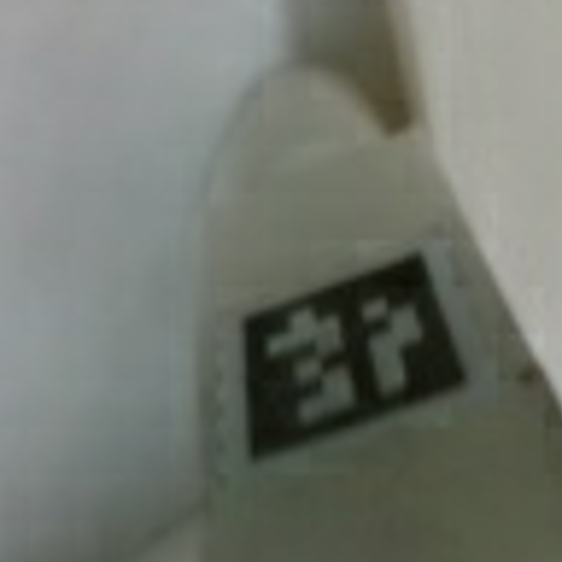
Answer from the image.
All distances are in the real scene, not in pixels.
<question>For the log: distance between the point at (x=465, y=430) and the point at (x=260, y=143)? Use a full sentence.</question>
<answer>In the real scene, the point at (x=465, y=430) and the point at (x=260, y=143) are separated by 0.067 m, point to point.</answer>
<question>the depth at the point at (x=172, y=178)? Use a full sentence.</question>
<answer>From where the picture was taken, the point at (x=172, y=178) is about 0.151 m away.</answer>
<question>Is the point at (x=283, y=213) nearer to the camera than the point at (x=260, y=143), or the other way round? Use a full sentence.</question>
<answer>When the point at (x=260, y=143) and the point at (x=283, y=213) are compared by distance to the camera, the closer is the point at (x=283, y=213).</answer>
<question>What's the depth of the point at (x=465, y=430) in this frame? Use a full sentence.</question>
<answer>In camera coordinates, the point at (x=465, y=430) has a depth of 0.077 m.</answer>
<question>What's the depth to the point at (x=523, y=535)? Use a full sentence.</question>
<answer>From where the picture was taken, the point at (x=523, y=535) is about 0.067 m away.</answer>
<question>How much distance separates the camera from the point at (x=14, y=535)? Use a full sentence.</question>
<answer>The camera sees the point at (x=14, y=535) at a depth of 0.161 m.</answer>
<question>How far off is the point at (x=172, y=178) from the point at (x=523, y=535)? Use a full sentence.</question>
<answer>The point at (x=172, y=178) lies at a distance from the point at (x=523, y=535) of about 0.094 m.</answer>
